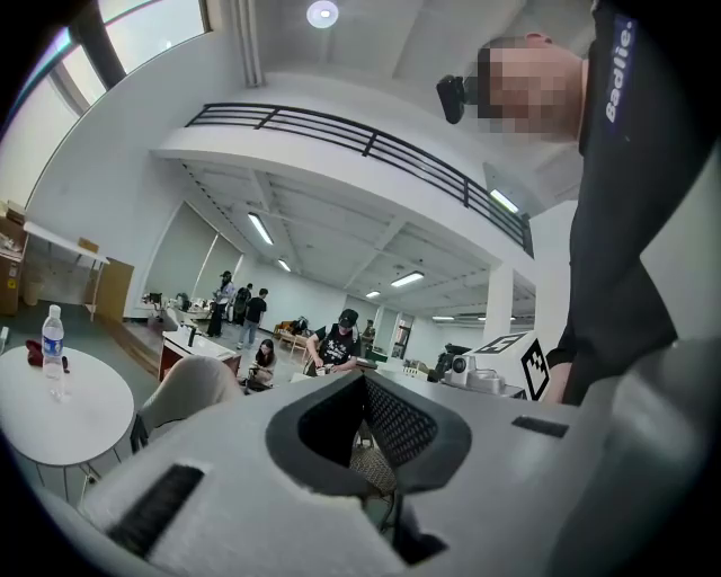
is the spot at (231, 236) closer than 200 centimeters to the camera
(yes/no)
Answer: no
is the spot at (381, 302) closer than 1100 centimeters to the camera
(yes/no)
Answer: yes
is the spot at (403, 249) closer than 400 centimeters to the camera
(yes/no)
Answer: yes
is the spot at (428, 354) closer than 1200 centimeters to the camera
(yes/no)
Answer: yes
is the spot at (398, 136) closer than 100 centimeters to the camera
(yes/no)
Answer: no
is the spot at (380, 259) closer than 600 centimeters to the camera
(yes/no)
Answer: yes
